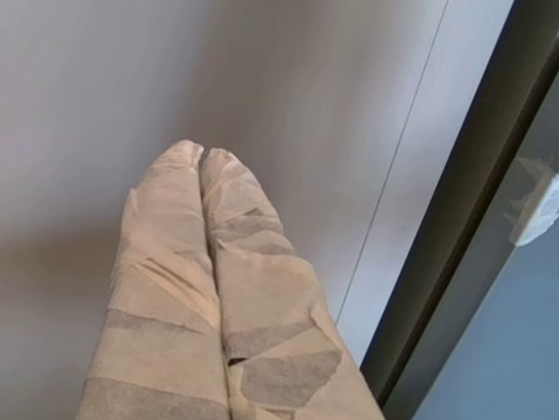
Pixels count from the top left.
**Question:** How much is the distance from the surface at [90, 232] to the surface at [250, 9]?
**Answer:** The Euclidean distance from the surface at [90, 232] to the surface at [250, 9] measures 22.8 cm.

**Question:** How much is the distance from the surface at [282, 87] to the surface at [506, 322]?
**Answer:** The Euclidean distance from the surface at [282, 87] to the surface at [506, 322] measures 44.7 cm.

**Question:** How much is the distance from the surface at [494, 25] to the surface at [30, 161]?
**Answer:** The Euclidean distance from the surface at [494, 25] to the surface at [30, 161] measures 39.5 cm.

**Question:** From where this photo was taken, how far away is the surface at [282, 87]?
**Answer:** By my estimate, the surface at [282, 87] is 53.9 cm from the camera.

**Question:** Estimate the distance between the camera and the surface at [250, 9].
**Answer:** The surface at [250, 9] appears at a camera distance of 47.2 cm.

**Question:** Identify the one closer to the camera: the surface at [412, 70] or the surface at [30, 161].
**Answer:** Between the surface at [412, 70] and the surface at [30, 161], the one more in the foreground is the surface at [30, 161].

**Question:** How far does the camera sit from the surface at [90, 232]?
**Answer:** From the lens, the surface at [90, 232] is about 55.7 cm away.

